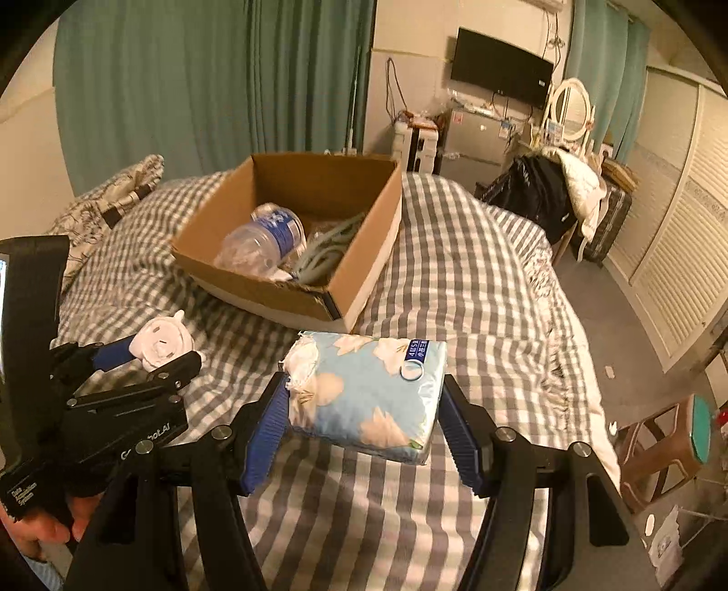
the point at <394, 287> depth estimate	0.32 m
the point at <399, 164> camera range	0.28 m
depth at the point at <388, 223>	0.29 m
proximity winner the point at <305, 352> vs the point at <282, 285>	the point at <305, 352>
depth order the point at <569, 418> vs the point at <338, 541> - farther	the point at <569, 418>
d(the point at <338, 541>, the point at <399, 164>)	0.34 m
3D distance between the point at <282, 285> and the point at <305, 352>	0.11 m
measured distance the point at <569, 418> to the point at <394, 287>	0.28 m
